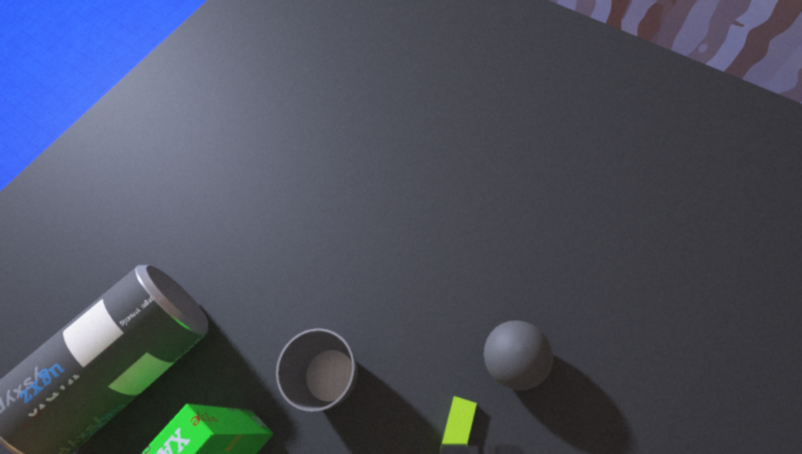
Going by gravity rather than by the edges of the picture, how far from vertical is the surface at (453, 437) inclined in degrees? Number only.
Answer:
90
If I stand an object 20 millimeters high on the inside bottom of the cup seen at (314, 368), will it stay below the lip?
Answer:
Yes.
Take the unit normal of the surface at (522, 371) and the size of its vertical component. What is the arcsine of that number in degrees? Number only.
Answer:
55
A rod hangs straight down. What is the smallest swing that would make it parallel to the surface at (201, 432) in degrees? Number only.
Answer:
89
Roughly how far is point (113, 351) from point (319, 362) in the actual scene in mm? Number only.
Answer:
128
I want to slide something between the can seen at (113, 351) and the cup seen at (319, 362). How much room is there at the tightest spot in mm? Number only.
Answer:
64
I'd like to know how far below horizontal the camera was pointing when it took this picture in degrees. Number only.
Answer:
66
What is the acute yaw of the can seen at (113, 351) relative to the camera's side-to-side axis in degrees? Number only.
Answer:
44
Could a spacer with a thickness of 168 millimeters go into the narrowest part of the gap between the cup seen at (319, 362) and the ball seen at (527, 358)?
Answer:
No.
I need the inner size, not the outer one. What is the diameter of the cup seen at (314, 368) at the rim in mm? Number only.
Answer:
47
